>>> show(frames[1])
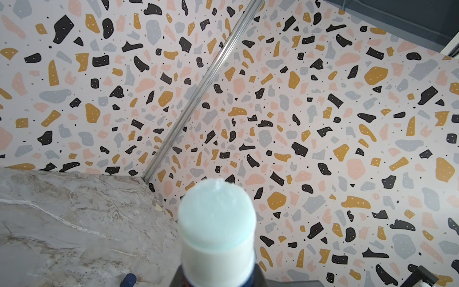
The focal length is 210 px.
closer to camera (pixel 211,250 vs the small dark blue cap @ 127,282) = Pixel 211,250
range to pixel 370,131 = 27 in
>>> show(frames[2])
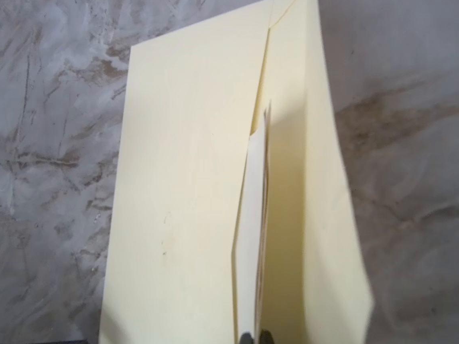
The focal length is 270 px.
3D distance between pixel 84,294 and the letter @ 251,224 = 5 in
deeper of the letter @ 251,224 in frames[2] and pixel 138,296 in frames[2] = Pixel 138,296 in frames[2]
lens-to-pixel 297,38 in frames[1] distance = 31 in
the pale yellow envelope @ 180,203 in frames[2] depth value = 5 in
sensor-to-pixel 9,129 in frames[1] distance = 18 in
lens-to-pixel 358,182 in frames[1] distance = 26 in
